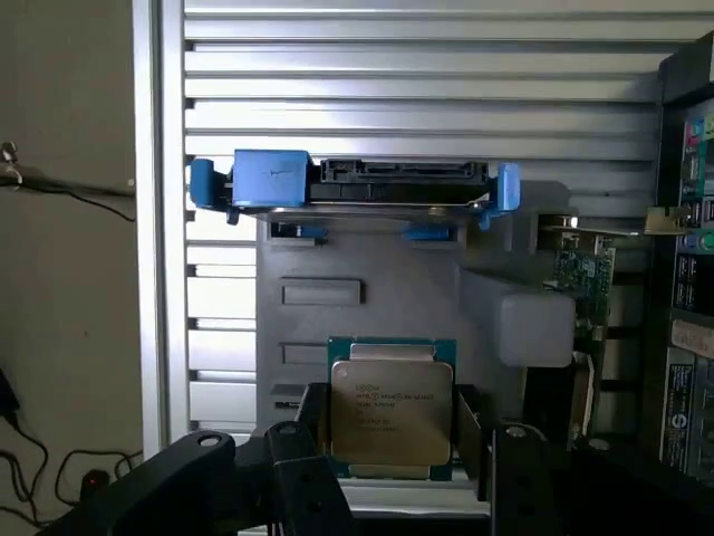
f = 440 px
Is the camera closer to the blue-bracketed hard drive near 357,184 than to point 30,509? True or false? true
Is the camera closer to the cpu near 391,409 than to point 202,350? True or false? true
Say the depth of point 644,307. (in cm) about 30.5 cm
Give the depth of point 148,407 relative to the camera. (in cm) about 32.8 cm
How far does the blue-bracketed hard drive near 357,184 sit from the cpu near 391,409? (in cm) about 7.8 cm
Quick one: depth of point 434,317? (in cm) about 31.0 cm
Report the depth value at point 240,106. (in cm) about 31.0 cm
